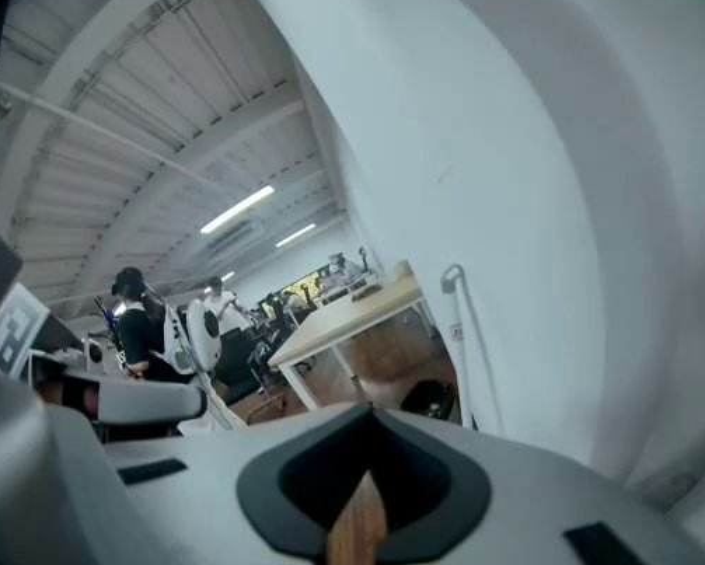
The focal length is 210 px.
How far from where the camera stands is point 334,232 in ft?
15.881

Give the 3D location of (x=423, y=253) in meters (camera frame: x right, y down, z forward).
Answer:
(0.149, -0.063, 0.423)

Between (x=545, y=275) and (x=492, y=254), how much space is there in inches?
2.73

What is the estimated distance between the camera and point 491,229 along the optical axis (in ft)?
0.594

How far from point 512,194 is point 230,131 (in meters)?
2.703

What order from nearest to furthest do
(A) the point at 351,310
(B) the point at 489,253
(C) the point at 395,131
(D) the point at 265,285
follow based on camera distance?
1. (B) the point at 489,253
2. (C) the point at 395,131
3. (A) the point at 351,310
4. (D) the point at 265,285

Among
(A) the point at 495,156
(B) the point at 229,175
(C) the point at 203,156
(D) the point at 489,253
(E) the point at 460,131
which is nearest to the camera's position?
(A) the point at 495,156

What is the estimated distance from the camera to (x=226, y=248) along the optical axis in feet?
15.093

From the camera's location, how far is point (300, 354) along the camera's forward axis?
3.303ft

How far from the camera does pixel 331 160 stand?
293.1 cm

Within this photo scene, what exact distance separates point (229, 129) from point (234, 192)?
172.8 centimetres

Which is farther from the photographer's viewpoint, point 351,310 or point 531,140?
point 351,310

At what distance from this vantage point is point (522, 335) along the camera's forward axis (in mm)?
198

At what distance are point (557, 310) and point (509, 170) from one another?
12.4cm

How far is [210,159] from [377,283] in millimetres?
2285

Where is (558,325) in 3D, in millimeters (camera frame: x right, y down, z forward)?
(181, 38, 134)

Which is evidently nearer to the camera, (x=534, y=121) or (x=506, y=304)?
(x=534, y=121)

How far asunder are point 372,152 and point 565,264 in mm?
422

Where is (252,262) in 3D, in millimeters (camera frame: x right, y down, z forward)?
(-2345, -467, 4786)

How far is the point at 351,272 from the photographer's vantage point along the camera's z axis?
12.806 feet

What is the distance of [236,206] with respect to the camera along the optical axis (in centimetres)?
278.2

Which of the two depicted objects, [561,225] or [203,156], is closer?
[561,225]

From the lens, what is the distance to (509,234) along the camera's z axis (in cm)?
15.9
